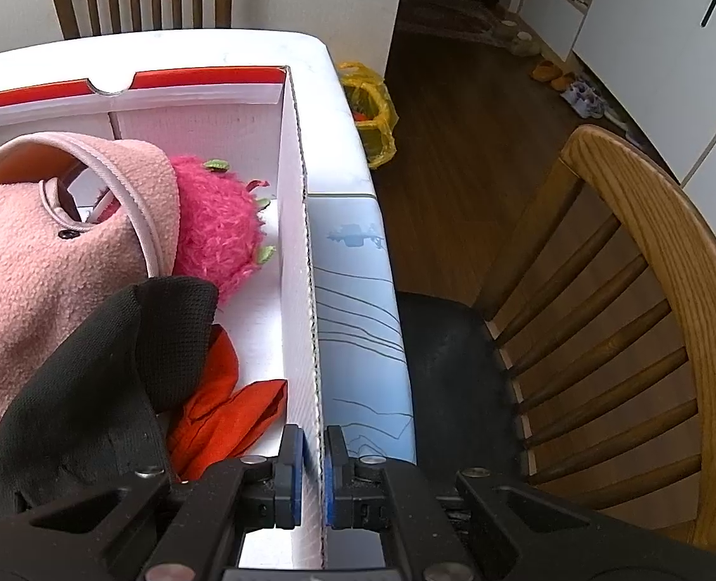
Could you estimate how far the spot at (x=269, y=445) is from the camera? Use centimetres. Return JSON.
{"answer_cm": 22.0}
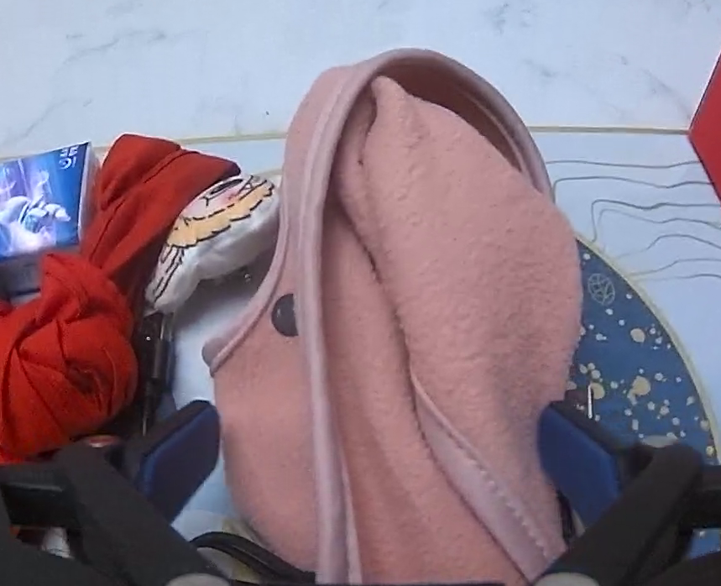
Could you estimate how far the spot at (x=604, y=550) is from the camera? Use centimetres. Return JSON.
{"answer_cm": 6.8}
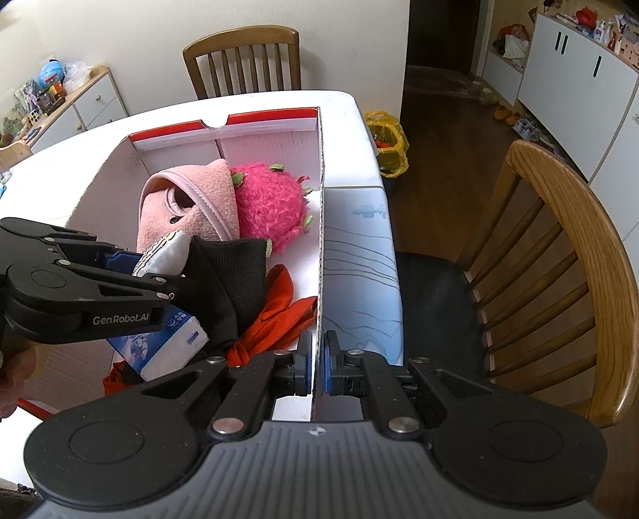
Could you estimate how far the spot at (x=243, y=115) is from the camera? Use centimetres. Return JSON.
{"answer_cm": 24.6}
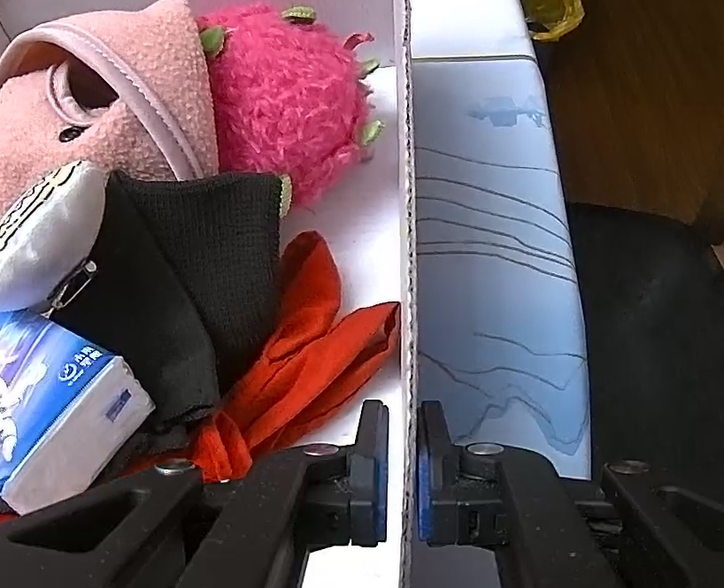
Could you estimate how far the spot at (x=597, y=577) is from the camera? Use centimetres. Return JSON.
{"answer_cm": 6.1}
